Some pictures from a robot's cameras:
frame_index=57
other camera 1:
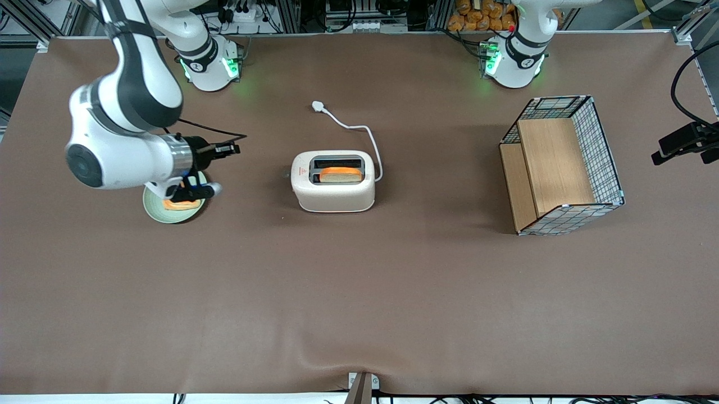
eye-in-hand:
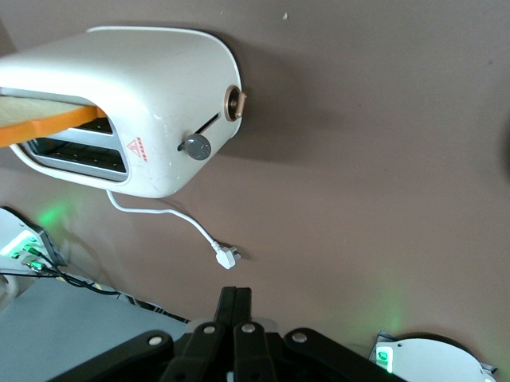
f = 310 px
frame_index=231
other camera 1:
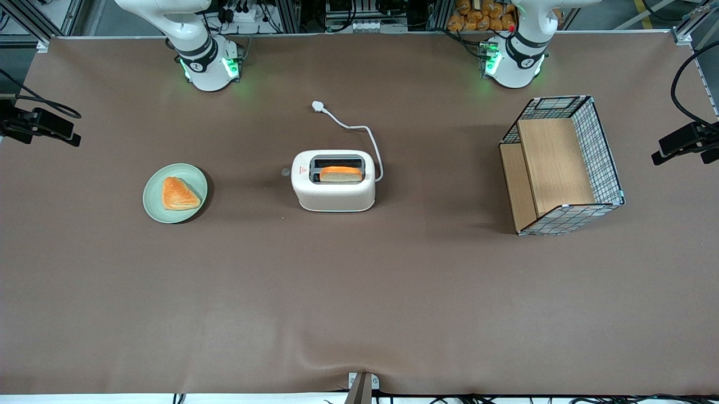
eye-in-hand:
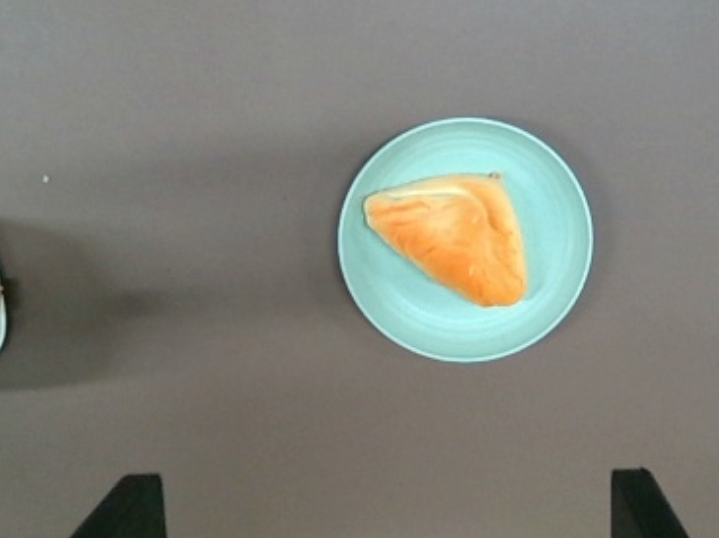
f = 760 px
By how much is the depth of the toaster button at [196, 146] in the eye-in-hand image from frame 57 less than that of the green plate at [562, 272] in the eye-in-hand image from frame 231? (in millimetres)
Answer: 353 mm
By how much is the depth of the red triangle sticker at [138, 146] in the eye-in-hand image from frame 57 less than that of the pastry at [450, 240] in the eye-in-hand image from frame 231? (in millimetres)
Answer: 313 mm
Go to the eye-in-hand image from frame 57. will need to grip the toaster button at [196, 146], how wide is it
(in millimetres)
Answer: Approx. 25 mm
